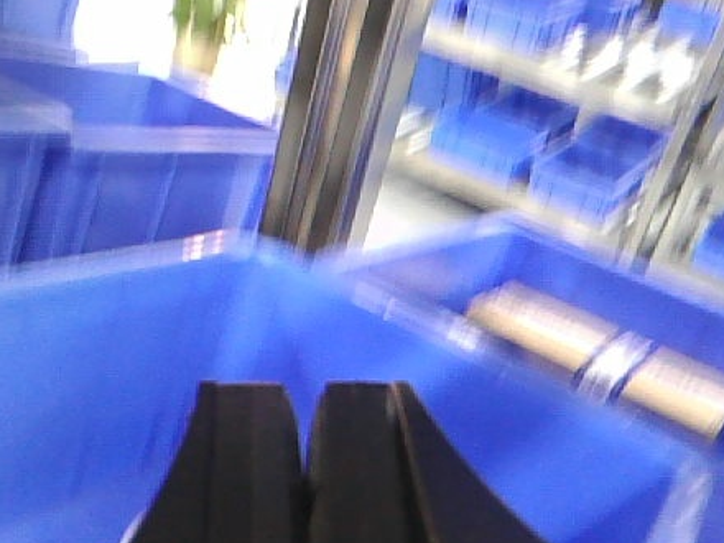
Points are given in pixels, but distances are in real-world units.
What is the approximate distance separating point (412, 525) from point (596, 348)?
811 mm

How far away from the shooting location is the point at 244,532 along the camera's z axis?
0.084m

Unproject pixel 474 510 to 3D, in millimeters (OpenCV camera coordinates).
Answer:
(11, 24, 85)

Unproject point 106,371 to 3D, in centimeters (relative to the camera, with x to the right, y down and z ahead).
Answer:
(-15.0, 5.9, 48.0)

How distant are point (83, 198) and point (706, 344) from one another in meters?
0.655

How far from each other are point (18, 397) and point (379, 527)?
389 millimetres

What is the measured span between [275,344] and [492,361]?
160 mm

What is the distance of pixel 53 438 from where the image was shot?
18.34 inches

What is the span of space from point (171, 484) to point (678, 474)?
0.426 metres

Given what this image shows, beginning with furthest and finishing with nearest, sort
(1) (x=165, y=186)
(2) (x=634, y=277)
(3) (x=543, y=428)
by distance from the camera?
(2) (x=634, y=277) → (1) (x=165, y=186) → (3) (x=543, y=428)

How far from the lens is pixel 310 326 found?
22.30 inches

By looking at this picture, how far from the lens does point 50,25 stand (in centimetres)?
110.4

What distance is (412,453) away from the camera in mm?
95

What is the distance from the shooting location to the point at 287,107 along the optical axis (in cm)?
81.5

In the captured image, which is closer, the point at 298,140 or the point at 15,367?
the point at 15,367

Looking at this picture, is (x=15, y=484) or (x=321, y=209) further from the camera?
(x=321, y=209)

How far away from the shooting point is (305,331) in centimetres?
57.0

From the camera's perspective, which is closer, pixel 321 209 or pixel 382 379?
pixel 382 379

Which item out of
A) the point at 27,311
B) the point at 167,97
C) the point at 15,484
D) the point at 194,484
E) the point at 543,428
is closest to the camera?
the point at 194,484

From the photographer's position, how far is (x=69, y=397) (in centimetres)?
46.3

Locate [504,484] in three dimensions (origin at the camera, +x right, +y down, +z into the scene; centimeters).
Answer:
(8.5, 12.6, 50.6)

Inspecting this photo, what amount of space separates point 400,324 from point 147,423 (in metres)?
0.182

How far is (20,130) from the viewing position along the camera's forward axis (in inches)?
24.25
